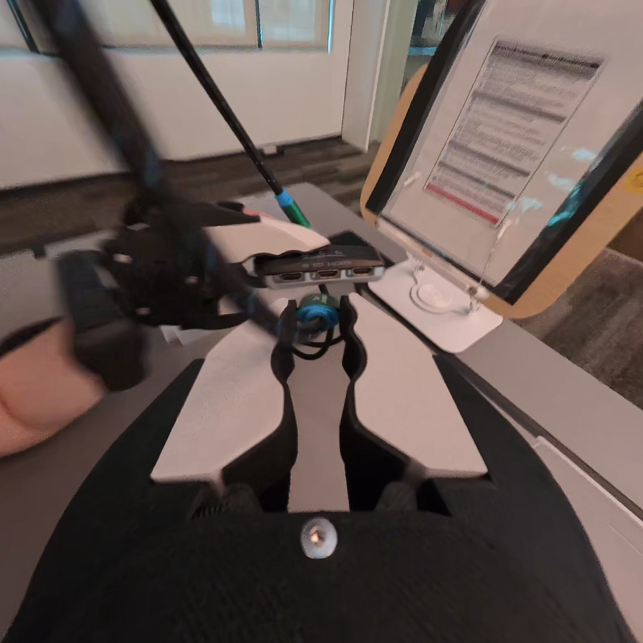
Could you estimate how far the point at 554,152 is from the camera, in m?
0.342 meters
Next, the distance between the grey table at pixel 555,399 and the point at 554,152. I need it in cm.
34.3 centimeters
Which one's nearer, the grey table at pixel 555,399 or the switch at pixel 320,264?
the switch
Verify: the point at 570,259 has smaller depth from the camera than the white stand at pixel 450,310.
yes
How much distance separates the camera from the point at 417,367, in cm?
9.0 centimeters
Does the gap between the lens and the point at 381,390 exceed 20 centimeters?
no
